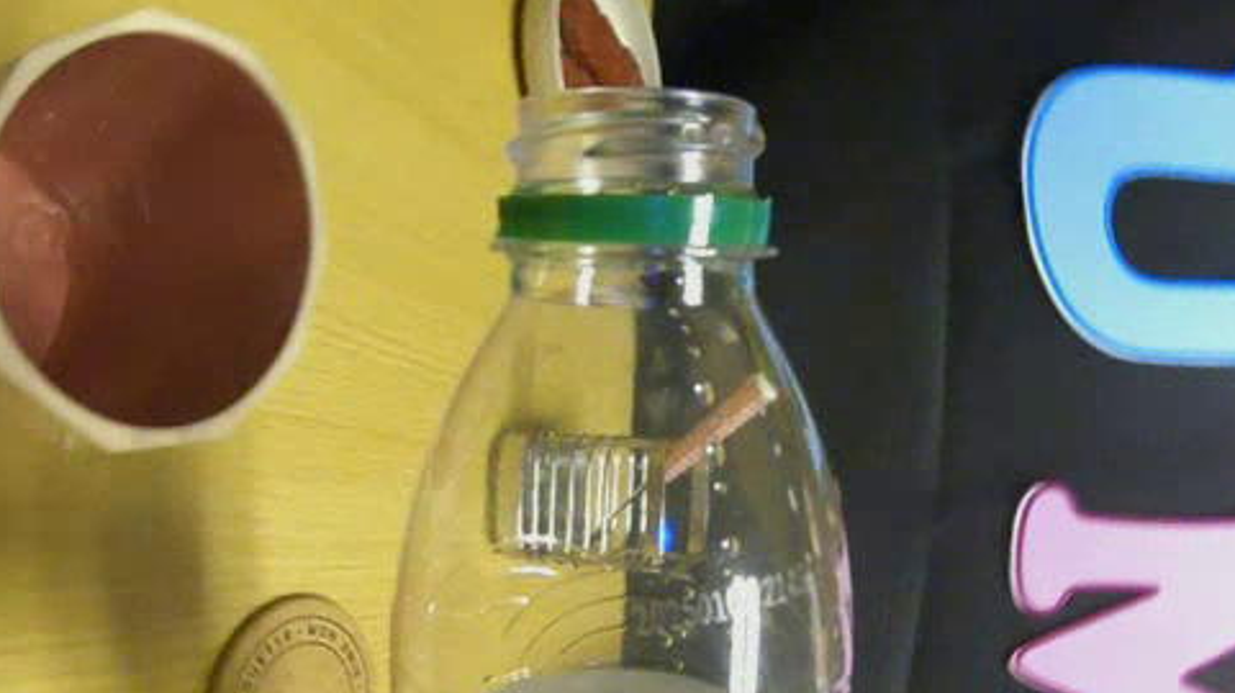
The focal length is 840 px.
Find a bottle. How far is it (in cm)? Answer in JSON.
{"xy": [620, 673], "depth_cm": 9.0}
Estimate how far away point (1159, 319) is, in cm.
58.7
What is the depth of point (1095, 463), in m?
0.60
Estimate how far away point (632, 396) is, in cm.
9.1
